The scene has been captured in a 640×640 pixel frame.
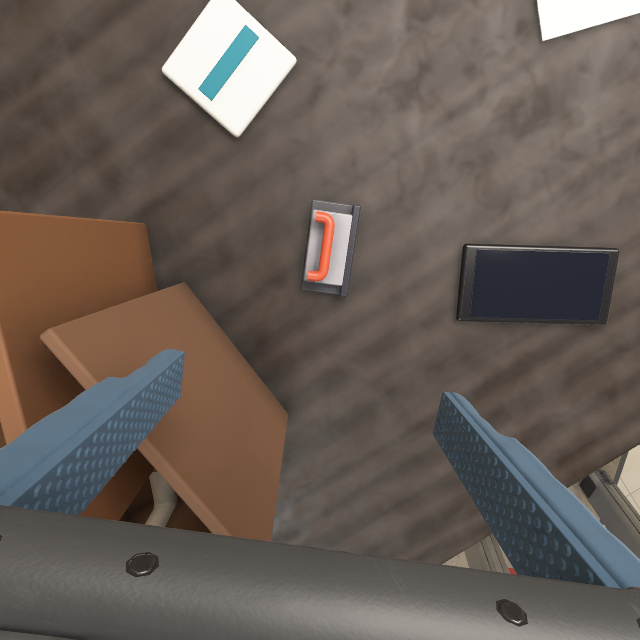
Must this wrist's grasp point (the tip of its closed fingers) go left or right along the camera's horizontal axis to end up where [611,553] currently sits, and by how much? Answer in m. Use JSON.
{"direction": "right", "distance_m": 0.076}

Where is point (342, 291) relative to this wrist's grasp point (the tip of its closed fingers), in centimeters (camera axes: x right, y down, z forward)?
(2.7, -6.6, 20.4)

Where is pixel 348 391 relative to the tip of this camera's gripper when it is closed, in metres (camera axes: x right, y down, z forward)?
(0.035, 0.041, 0.239)

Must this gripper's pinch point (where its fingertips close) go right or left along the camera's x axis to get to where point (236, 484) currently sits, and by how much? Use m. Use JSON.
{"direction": "left", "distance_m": 0.050}

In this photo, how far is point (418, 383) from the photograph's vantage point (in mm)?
443

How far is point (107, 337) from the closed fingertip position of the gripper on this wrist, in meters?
0.13

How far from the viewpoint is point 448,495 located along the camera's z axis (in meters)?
0.47

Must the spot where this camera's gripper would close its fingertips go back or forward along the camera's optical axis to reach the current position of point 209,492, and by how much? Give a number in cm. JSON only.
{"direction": "forward", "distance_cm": 2.9}

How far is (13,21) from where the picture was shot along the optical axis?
0.37m

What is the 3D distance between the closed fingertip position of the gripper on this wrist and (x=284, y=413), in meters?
0.24

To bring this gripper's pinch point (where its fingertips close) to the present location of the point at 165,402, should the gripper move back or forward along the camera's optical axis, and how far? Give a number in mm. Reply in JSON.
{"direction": "back", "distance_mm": 27}

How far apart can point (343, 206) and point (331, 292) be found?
0.09 m

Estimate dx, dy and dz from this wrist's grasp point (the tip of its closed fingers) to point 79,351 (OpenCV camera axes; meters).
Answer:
(-0.120, -0.021, 0.006)

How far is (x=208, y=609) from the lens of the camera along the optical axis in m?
0.06

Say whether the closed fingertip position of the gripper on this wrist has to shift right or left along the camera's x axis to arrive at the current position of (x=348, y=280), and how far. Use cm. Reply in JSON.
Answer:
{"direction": "right", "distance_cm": 3.2}

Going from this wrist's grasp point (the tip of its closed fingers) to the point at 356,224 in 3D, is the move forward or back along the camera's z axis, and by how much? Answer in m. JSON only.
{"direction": "forward", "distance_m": 0.191}

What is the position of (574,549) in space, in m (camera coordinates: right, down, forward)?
(0.063, 0.057, 0.101)

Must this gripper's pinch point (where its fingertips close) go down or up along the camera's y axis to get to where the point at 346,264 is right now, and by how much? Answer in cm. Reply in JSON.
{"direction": "up", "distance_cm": 9.2}
